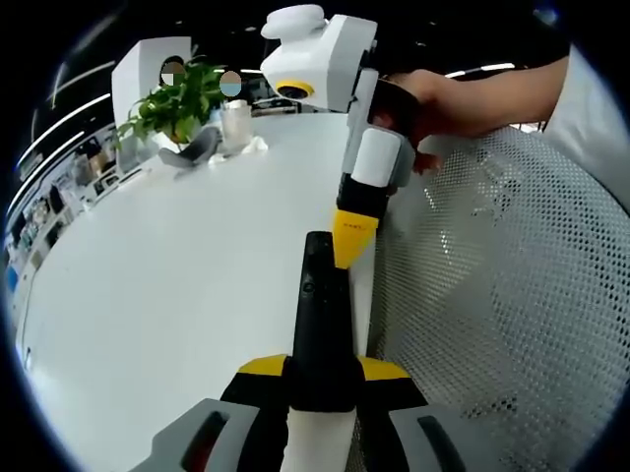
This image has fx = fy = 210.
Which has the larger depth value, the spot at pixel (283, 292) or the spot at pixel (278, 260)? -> spot at pixel (278, 260)
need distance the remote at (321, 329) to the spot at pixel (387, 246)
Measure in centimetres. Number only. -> 12.1
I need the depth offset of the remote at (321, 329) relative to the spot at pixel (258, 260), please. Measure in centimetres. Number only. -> -6.4
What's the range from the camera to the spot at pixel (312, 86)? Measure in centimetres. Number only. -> 10.2
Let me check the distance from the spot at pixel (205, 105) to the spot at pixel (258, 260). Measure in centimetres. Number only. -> 51.5
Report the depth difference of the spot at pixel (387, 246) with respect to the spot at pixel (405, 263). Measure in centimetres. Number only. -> 3.1
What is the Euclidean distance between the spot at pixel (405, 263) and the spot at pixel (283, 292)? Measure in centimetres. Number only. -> 10.9
